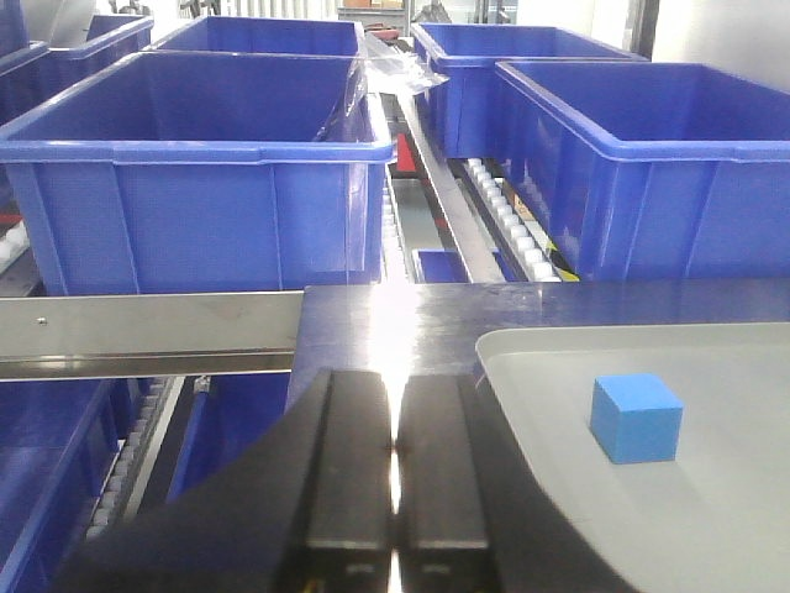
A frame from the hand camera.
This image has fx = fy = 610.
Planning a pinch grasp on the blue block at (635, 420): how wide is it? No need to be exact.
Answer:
~5 cm.
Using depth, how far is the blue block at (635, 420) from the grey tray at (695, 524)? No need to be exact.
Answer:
~5 cm.
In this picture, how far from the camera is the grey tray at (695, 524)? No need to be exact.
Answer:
~29 cm.
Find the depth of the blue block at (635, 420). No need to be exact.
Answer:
~32 cm.
